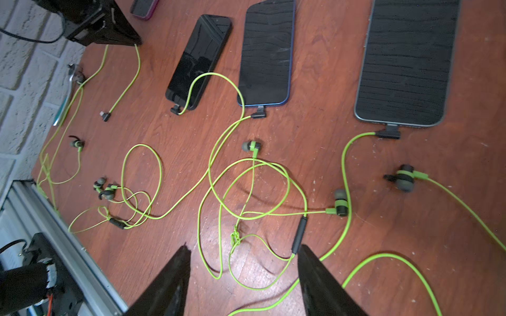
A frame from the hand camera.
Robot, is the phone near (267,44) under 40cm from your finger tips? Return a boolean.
True

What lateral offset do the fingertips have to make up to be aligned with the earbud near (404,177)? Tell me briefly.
Close to 13.9cm right.

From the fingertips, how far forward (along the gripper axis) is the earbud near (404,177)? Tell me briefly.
About 6.9cm, forward only.

